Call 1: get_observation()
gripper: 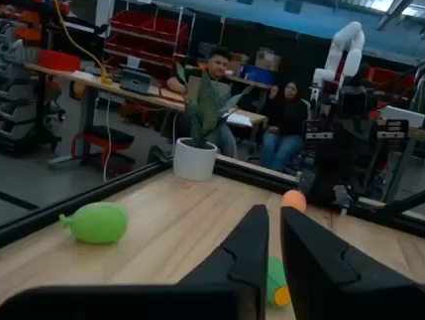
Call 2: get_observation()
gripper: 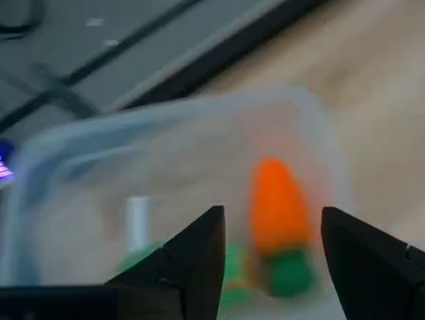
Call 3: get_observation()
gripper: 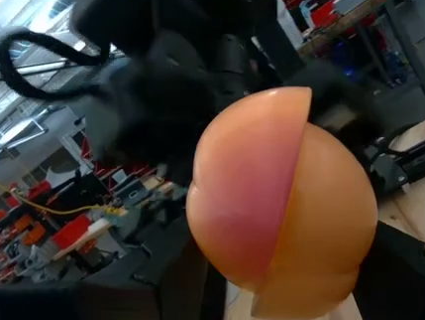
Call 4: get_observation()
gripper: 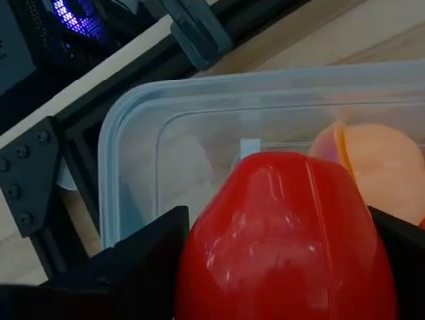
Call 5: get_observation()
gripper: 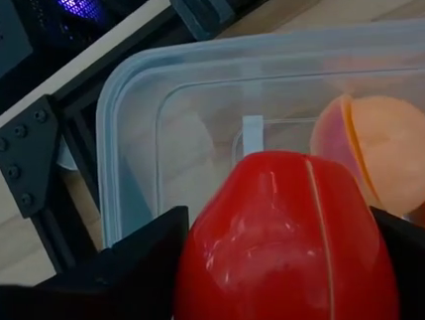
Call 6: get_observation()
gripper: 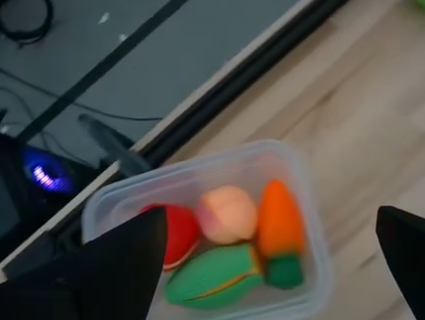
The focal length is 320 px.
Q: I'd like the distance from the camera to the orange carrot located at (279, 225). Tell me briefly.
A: Approximately 26 cm.
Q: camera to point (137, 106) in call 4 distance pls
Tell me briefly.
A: I'd estimate 12 cm.
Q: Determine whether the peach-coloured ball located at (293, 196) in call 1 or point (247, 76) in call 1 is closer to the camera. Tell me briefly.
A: I'd say the peach-coloured ball located at (293, 196) in call 1.
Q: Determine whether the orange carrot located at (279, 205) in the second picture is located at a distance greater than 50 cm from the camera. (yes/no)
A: no
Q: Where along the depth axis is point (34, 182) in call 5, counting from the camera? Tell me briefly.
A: The camera is 22 cm from point (34, 182) in call 5.
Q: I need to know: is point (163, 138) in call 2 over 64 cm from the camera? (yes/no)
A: no
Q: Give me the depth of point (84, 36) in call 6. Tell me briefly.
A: I'd say 163 cm.
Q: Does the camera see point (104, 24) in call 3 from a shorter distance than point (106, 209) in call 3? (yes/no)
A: yes
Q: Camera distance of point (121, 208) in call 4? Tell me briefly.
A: Around 13 cm.
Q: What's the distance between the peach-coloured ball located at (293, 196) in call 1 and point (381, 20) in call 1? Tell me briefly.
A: Around 486 cm, point to point.
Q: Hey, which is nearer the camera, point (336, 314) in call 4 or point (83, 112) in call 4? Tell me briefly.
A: Point (336, 314) in call 4 is nearer.
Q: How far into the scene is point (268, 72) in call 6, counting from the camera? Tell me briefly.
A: About 34 cm from the camera.
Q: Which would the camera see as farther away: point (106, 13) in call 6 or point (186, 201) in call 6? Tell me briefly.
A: Point (106, 13) in call 6 is further away.
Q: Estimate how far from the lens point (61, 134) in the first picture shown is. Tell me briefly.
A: I'd estimate 348 cm.
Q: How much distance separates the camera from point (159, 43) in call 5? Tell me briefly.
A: 18 cm, roughly.
